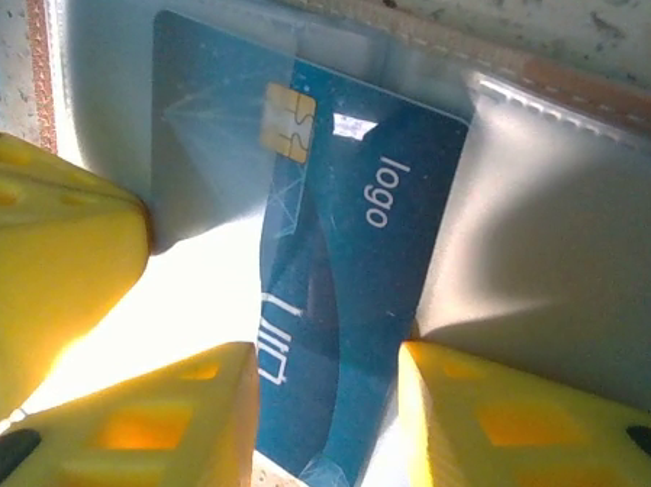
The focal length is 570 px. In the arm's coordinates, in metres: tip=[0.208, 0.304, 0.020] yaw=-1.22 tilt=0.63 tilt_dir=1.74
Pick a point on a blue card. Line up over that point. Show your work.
Blue card: pixel (347, 226)
Going straight down, the gripper lands at: (340, 358)
Error right in the picture: about 0.001 m
Error up in the picture: about 0.025 m
Picture right, in the arm's axes = (cos(yaw), sin(yaw)) = (cos(-1.22), sin(-1.22)) = (0.344, -0.939)
Picture up, in the arm's axes = (-sin(yaw), cos(yaw)) = (0.939, 0.344)
Move = error right * picture right + error up * picture up = 0.001 * (0.344, -0.939) + 0.025 * (0.939, 0.344) = (0.024, 0.008) m
Target = tip + move = (0.208, 0.304) + (0.024, 0.008) = (0.232, 0.312) m
Distance to move = sqrt(0.024^2 + 0.008^2) = 0.025 m
Lined up to begin with (within 0.02 m)? 0.025 >= 0.02, so no
